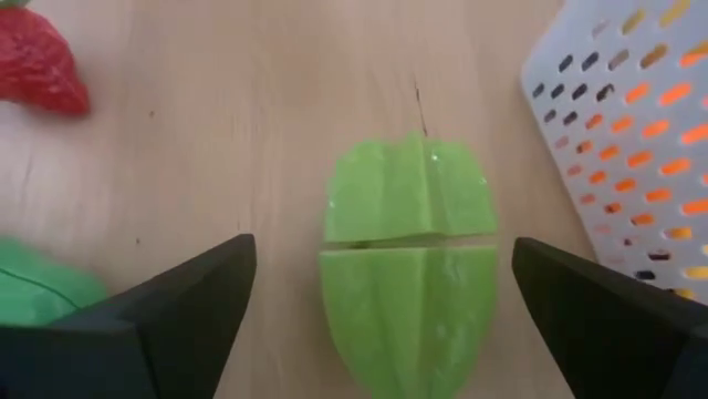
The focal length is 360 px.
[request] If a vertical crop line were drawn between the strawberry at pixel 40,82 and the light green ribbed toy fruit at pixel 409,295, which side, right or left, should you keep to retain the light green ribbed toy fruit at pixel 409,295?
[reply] right
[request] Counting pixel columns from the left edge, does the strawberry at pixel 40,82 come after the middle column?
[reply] no
